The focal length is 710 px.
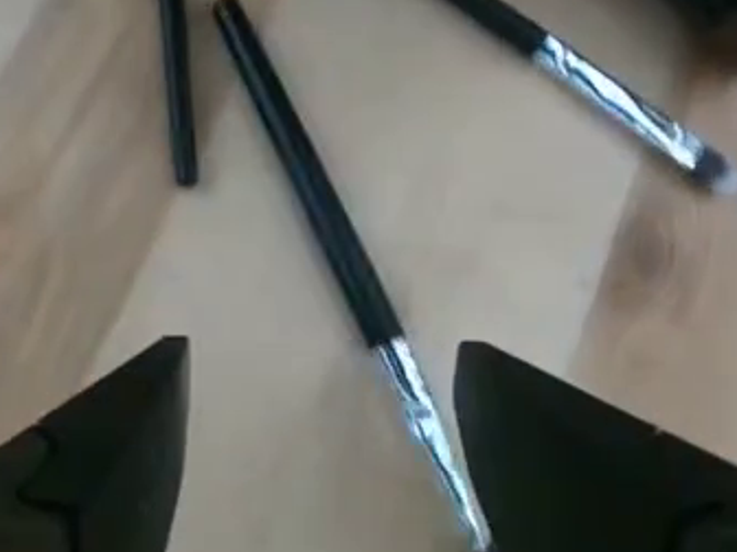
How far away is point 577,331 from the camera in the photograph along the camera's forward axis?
0.156 meters

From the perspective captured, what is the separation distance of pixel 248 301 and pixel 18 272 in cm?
4.6

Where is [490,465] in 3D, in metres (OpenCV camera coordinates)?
(0.015, 0.025, 0.097)

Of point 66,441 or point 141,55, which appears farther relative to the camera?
point 141,55

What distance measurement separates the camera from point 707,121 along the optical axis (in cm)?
17.2

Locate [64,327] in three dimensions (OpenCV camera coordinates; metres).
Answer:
(-0.060, 0.010, 0.133)

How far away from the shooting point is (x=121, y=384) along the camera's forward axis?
8.4cm

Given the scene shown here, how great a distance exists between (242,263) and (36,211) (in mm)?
43

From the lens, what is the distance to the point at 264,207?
146 mm

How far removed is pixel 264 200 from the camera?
147 mm

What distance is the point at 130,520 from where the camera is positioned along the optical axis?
0.074 meters

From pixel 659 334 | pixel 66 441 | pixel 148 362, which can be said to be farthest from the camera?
pixel 659 334

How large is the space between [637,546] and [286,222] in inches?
3.71

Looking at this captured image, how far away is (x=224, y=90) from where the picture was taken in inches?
5.88

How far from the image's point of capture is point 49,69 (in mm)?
142

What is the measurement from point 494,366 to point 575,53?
0.098 m

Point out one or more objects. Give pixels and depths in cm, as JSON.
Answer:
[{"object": "paintbrush", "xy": [363, 292], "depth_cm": 14.5}]

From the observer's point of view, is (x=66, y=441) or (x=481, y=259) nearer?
(x=66, y=441)
